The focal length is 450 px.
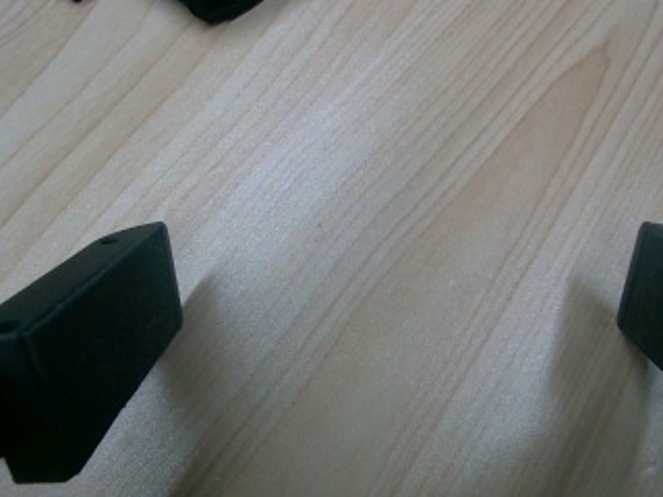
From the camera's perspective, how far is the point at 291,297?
3.87 inches

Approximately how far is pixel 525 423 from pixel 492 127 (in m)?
0.070

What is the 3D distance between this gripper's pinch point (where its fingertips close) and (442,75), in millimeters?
50

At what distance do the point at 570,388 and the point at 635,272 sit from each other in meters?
0.027

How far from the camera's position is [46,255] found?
106mm

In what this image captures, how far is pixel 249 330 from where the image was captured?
9.6 cm

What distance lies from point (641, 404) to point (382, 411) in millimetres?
52

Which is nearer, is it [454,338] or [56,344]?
[56,344]

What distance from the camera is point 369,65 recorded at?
12.1 centimetres

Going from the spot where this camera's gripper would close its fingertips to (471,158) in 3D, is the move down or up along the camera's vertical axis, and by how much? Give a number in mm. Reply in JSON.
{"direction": "up", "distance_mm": 24}

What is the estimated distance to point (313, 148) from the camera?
112 millimetres

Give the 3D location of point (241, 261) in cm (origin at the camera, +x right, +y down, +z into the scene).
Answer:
(-2.0, 0.3, 10.2)

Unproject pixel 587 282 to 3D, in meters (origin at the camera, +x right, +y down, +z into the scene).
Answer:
(0.056, 0.008, 0.094)

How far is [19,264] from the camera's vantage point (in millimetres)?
106

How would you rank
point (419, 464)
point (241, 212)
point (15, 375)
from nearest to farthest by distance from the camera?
point (15, 375) < point (419, 464) < point (241, 212)

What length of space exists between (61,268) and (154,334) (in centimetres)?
1.8

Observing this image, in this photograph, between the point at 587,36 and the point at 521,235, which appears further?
the point at 587,36

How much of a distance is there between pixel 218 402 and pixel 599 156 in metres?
0.105

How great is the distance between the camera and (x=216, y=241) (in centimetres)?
10.4

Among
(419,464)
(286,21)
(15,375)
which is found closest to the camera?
(15,375)

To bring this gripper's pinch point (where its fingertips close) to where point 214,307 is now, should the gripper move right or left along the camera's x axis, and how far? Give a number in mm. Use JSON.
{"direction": "left", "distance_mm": 44}

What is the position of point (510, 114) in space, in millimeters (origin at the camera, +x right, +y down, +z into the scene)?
(46, -34, 112)

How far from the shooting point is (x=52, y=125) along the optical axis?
0.120 m

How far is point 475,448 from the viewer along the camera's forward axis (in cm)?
8.4

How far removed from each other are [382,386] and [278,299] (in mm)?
29

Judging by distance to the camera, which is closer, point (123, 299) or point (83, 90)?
point (123, 299)

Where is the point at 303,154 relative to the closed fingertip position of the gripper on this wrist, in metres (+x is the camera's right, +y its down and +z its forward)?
(-0.026, -0.025, 0.001)
